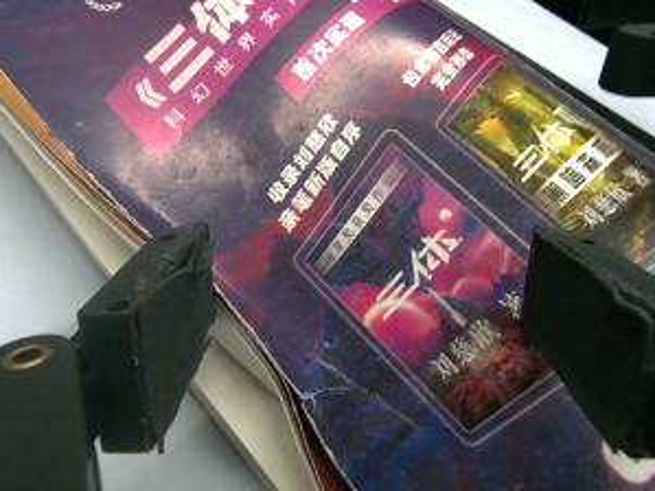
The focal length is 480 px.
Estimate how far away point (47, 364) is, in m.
0.062
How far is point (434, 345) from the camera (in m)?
0.142
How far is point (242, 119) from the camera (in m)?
0.158
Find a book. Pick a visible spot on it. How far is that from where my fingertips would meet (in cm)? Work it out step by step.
Where the fingertips would meet: pixel (362, 259), depth ~ 11.4 cm
Book: pixel (268, 101), depth ~ 15.8 cm
Forward = object depth - fingertip depth = 15.8 - 11.4 = 4.4 cm
Right of the fingertips ~ -2.8 cm
Down from the fingertips ~ -4.9 cm
Total distance = sqrt(forward**2 + right**2 + down**2) = sqrt(4.4**2 + (-2.8)**2 + (-4.9)**2) = 7.2 cm
